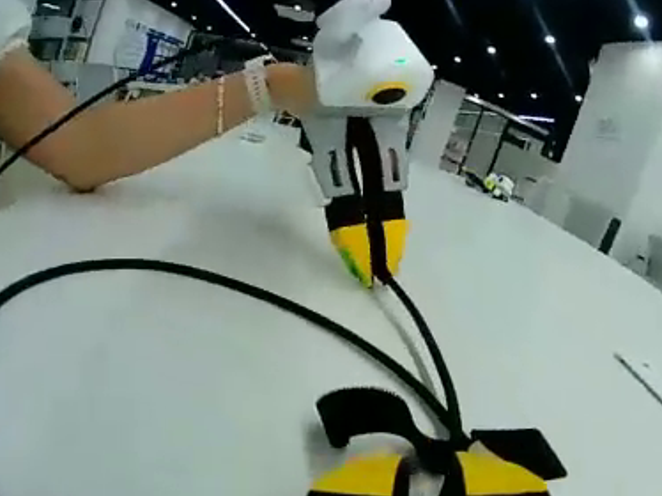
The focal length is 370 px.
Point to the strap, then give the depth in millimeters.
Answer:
(535, 449), 142 millimeters

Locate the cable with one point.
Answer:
[52,273]

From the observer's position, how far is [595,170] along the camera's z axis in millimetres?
2463

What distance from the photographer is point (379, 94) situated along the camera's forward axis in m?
0.218

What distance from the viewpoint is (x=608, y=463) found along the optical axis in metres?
0.133

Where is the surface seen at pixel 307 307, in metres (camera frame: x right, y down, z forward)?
(-0.015, 0.035, 0.219)

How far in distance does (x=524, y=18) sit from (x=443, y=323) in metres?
4.352

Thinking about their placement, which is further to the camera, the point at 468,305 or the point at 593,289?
the point at 593,289

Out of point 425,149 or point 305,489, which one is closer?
point 305,489

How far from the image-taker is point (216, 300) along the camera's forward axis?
210 millimetres

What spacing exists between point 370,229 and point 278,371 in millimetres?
140

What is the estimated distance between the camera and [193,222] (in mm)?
308

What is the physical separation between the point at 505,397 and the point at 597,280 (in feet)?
1.728

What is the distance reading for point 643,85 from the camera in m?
1.992

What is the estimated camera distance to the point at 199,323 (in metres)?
0.185

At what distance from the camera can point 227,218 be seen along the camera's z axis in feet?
1.103

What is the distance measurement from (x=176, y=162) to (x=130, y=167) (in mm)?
185

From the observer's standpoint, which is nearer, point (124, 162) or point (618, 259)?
point (124, 162)

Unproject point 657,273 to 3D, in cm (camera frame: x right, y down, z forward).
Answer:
(208.1, 13.3, 172.5)
